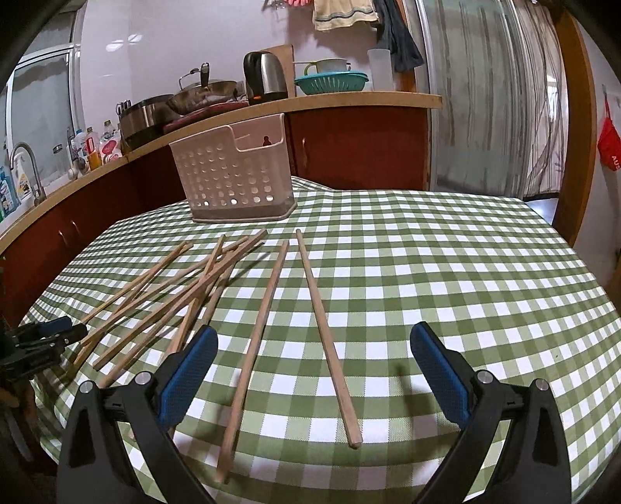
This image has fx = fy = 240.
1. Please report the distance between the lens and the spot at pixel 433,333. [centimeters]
That's 9.7 centimetres.
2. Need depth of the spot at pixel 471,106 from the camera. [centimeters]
Around 95.5 centimetres.
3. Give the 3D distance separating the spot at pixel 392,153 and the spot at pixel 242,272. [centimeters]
Roughly 53.0 centimetres.
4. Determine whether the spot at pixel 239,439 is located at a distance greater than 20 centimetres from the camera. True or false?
False.
